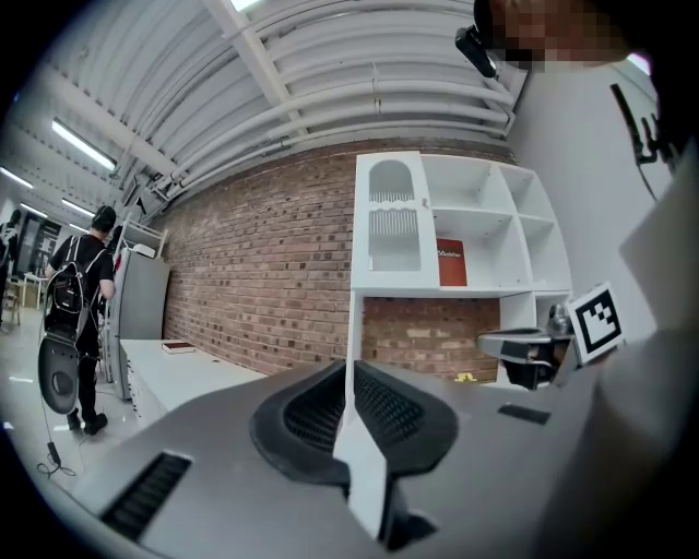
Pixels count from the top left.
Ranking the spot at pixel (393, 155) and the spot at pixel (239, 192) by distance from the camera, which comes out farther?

the spot at pixel (239, 192)

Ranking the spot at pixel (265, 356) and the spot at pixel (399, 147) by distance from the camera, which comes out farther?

the spot at pixel (399, 147)

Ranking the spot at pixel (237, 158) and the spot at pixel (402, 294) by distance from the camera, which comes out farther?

the spot at pixel (237, 158)

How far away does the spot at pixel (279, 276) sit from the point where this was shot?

102.0 centimeters

